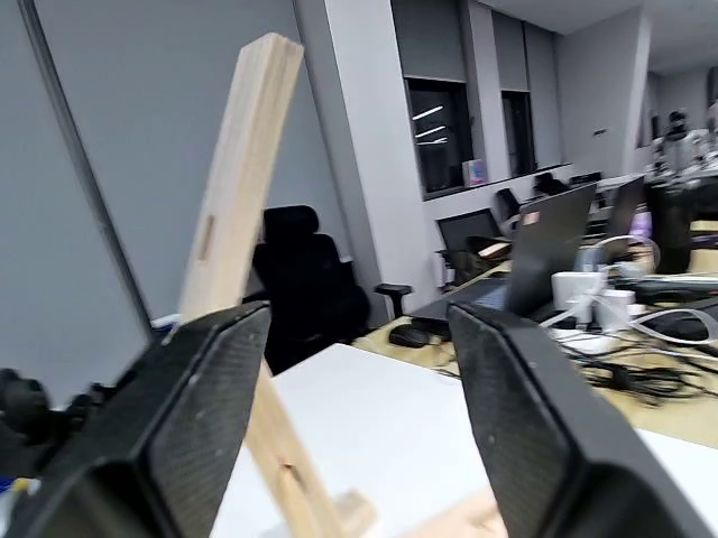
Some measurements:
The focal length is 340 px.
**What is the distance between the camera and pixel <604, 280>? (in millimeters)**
Close to 616 mm.

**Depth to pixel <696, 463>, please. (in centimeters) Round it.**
33 cm, roughly.

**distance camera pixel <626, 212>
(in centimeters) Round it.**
It's roughly 88 cm from the lens.

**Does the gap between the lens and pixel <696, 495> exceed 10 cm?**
yes

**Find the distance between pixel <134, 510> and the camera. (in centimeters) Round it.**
The depth is 5 cm.

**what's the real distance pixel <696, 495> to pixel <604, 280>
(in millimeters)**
Approximately 399 mm.

